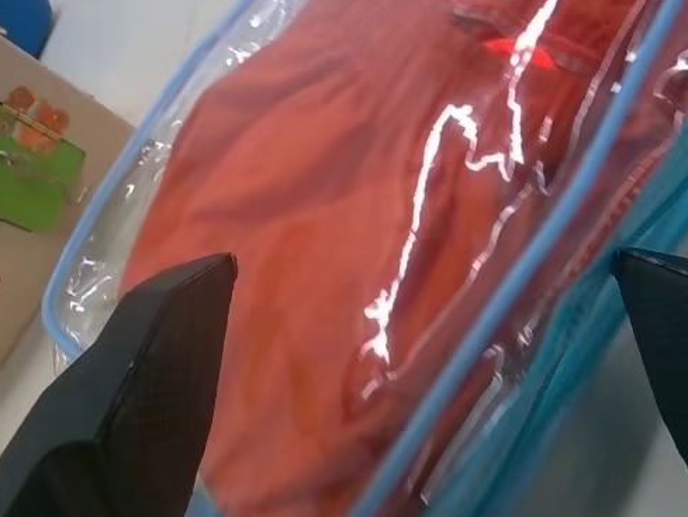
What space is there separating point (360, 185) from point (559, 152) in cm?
4.4

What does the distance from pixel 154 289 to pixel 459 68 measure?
0.259 ft

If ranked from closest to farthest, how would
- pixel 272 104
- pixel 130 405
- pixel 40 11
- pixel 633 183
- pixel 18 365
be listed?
1. pixel 130 405
2. pixel 633 183
3. pixel 272 104
4. pixel 18 365
5. pixel 40 11

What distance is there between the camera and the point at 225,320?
0.312 ft

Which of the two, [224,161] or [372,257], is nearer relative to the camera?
[372,257]

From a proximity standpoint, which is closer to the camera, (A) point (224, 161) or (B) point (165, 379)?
(B) point (165, 379)

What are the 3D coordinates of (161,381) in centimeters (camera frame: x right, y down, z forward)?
(-2.3, 1.5, 7.0)

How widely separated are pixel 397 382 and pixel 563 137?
0.05 metres

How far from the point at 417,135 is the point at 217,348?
61mm

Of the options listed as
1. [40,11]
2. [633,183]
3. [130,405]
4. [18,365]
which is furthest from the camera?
[40,11]

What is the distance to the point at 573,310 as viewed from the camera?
94 millimetres

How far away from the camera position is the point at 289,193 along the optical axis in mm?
143

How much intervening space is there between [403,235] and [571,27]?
54 millimetres

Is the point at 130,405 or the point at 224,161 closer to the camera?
the point at 130,405

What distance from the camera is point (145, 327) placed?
0.07 m

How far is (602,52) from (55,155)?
9.88 inches

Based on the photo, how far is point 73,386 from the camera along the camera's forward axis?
6.5 cm

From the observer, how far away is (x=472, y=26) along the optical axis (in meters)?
0.12

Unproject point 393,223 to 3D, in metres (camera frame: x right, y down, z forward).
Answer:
(0.010, -0.007, 0.109)

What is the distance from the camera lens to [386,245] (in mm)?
107

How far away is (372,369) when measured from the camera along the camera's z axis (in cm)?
9.6

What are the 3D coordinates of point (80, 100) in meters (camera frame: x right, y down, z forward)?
(-0.126, -0.076, 0.266)

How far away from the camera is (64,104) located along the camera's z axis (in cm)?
26.2
